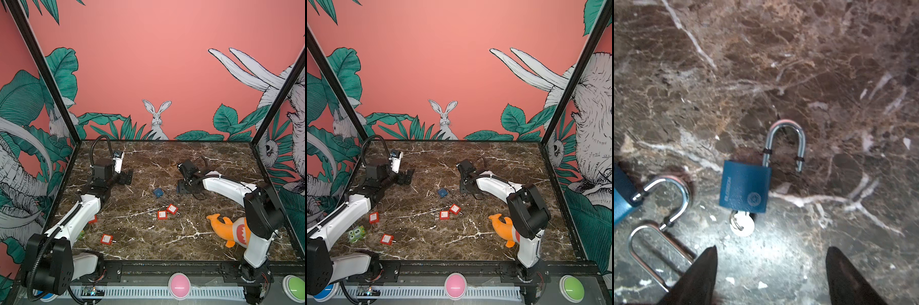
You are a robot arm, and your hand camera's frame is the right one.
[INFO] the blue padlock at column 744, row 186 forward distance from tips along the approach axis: 45 millimetres.
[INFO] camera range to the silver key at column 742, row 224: 140 millimetres.
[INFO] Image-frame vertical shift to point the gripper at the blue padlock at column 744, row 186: Up.
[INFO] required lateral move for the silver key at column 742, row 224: Left.
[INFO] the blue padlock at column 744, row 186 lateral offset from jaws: Left 18 millimetres.
